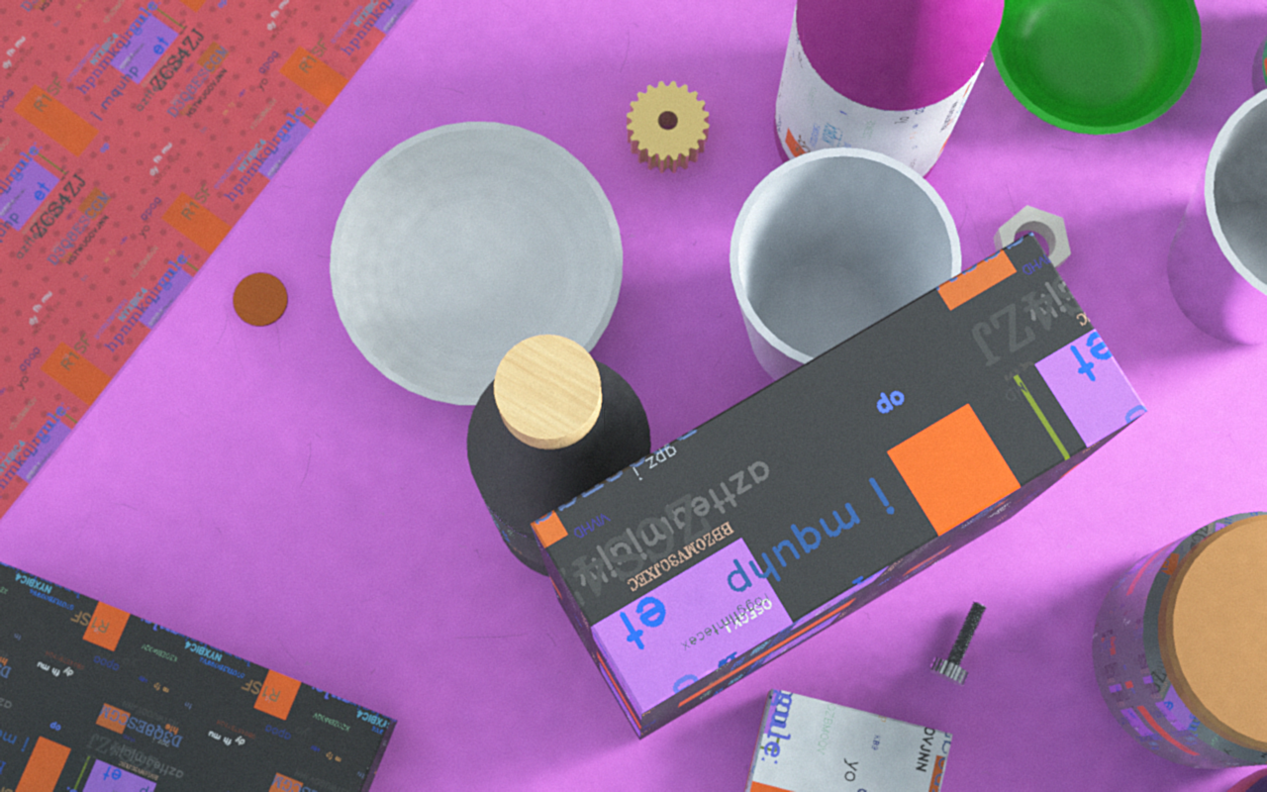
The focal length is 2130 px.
The picture puts the box at (x=833, y=484) at a depth of 60 centimeters.
The picture puts the gear at (x=670, y=113) at a depth of 84 centimeters.
The picture puts the bottle at (x=549, y=436) at a depth of 60 centimeters.
The picture puts the bowl at (x=472, y=255) at a depth of 84 centimeters.
The picture puts the spot at (x=865, y=254) at a depth of 82 centimeters.
The picture puts the spot at (x=867, y=251) at a depth of 82 centimeters.
Relative to the spot at (x=990, y=39), the spot at (x=163, y=483) is further back by 12 centimeters.
As for the spot at (x=1055, y=745) and the spot at (x=903, y=431), the farther away is the spot at (x=1055, y=745).
